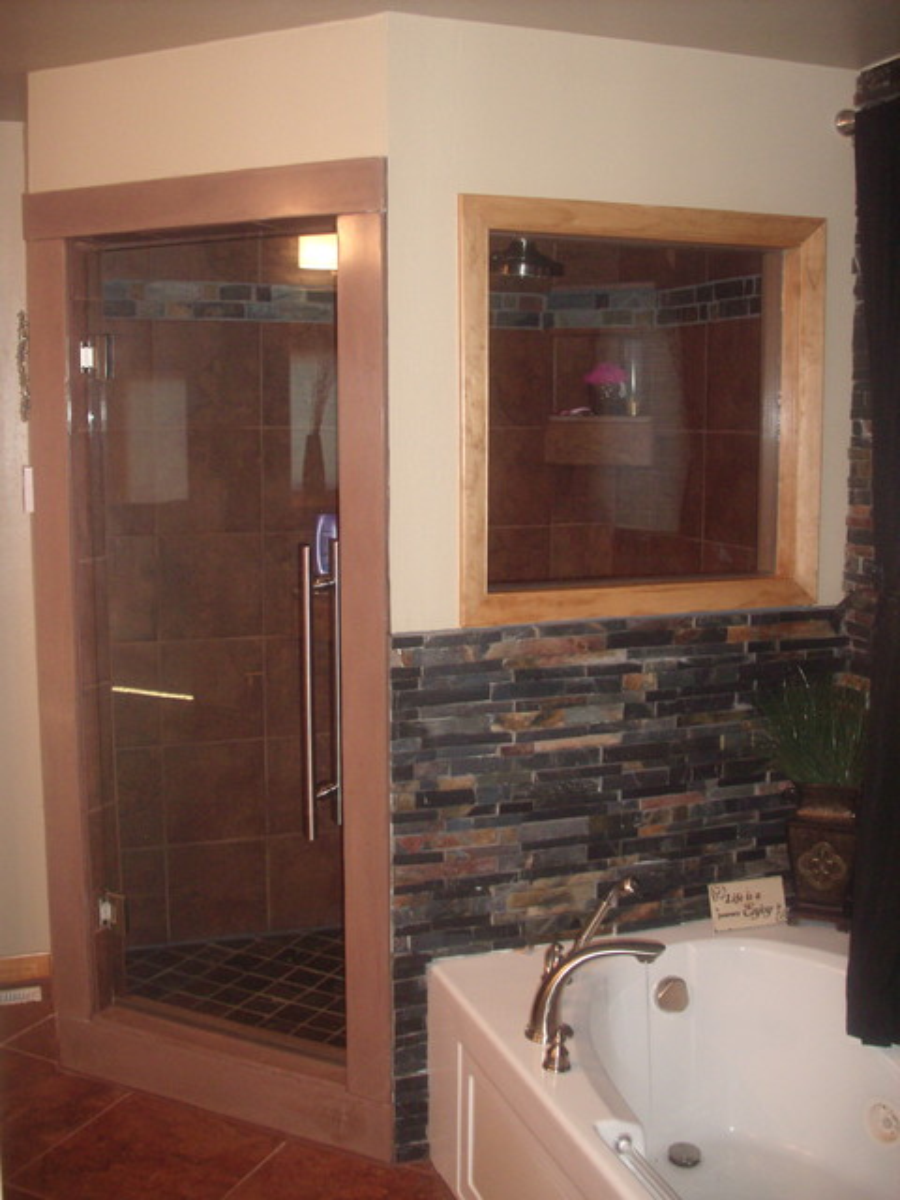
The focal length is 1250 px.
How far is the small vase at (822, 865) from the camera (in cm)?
279.7
